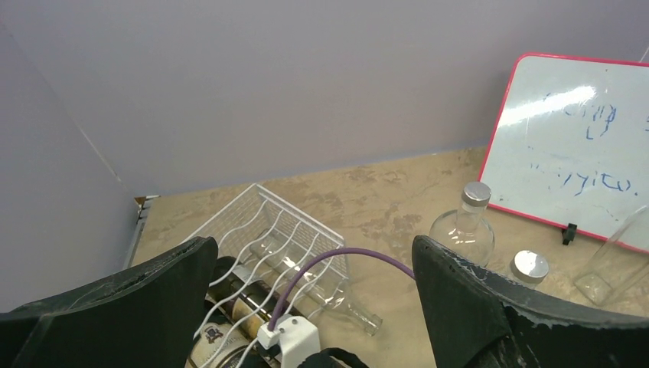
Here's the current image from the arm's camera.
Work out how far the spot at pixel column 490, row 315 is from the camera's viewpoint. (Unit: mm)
78 mm.
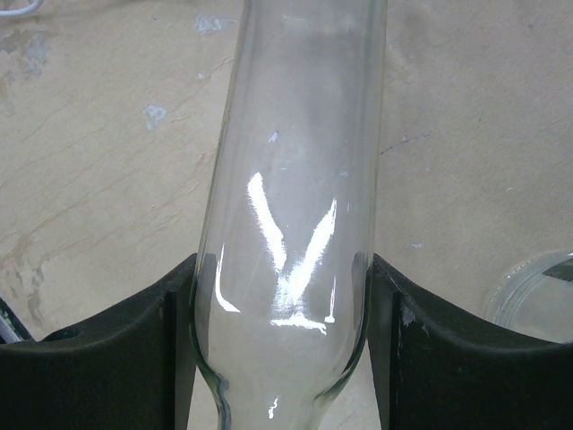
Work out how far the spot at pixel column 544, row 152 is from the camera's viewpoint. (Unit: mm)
211 mm.
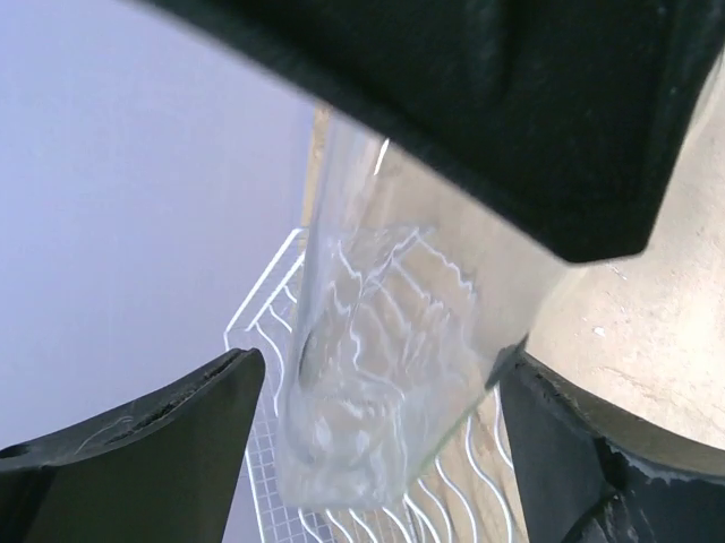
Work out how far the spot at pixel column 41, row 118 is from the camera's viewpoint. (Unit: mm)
535 mm.
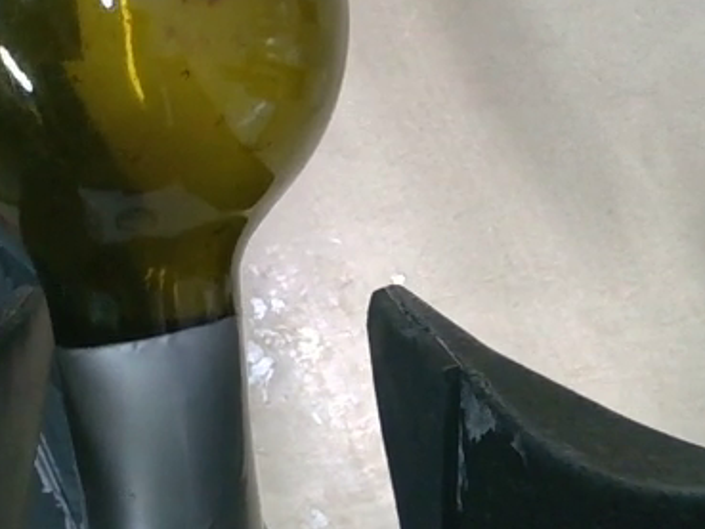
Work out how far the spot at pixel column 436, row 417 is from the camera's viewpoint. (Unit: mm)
109 mm.
